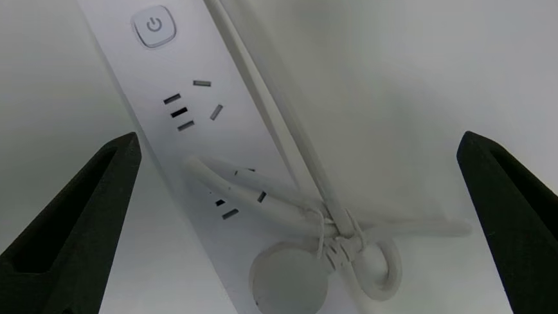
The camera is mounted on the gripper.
**At what distance from the camera does the strip at (207, 141) appear? Give it in centimeters.**
18.2

**i need the depth for the spot at pixel (333, 170)
Give it in centimeters.**
22.8

**I'm wondering how far the strip at (207, 141) is from the spot at pixel (341, 26). Give it in centimeters.**
10.4

